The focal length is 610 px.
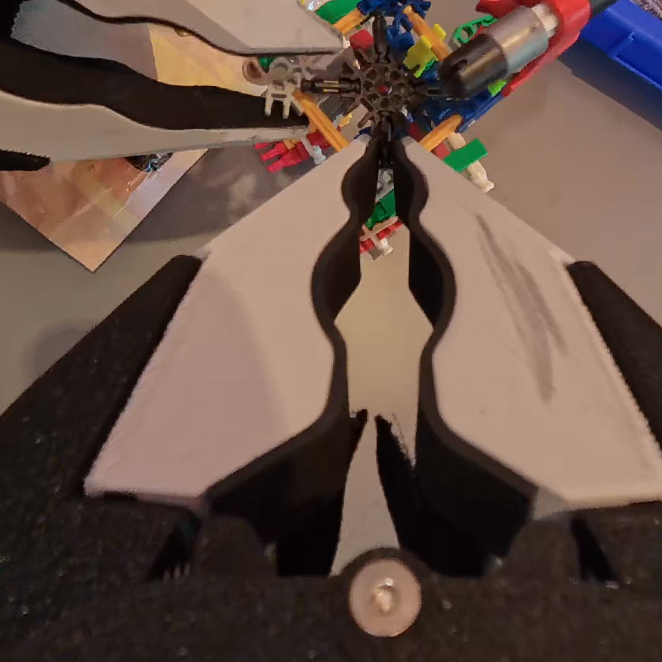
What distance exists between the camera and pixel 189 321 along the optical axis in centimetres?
8.8

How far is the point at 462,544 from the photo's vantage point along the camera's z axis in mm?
301

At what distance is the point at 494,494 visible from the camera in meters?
0.072

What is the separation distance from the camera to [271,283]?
93 millimetres

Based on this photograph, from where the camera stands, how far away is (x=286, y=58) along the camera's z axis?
13.1 cm

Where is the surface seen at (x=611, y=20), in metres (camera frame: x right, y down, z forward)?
(0.141, -0.155, 0.269)

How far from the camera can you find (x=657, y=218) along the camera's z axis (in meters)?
0.326

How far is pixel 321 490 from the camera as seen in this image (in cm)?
7.8

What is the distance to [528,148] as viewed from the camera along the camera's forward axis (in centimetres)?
31.6

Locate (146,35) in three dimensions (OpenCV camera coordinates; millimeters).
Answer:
(-88, -143, 280)

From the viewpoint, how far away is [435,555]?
0.307 meters

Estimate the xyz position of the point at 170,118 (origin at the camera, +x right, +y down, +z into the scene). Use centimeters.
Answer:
(-3.8, -5.1, 14.2)
